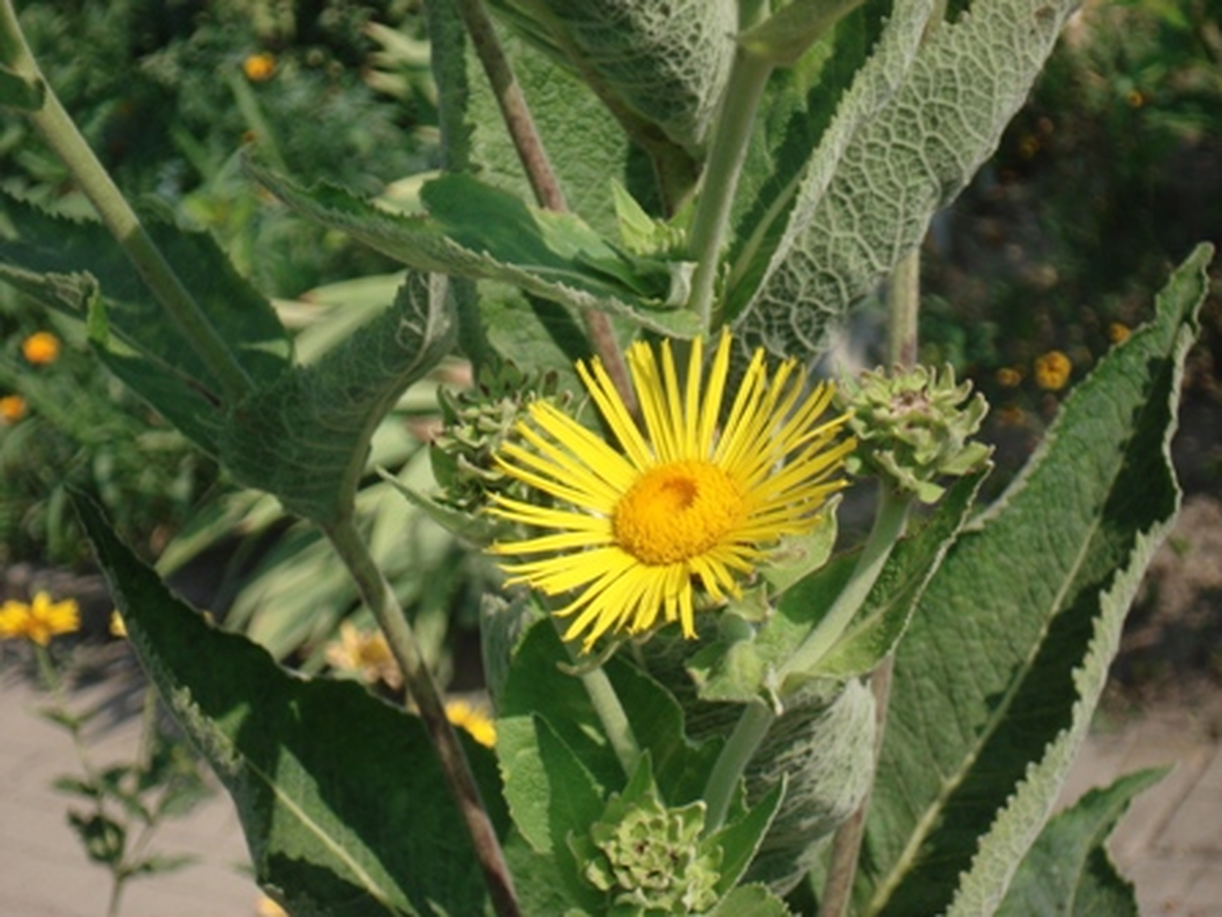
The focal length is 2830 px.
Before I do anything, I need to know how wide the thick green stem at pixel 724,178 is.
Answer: 0.6 cm
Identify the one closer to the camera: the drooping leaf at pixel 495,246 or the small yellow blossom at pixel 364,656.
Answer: the drooping leaf
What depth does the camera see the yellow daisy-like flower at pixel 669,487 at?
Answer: 58.4 cm
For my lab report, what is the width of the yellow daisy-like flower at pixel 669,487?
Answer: 7.5 cm
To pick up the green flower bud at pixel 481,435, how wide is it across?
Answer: 3.2 cm
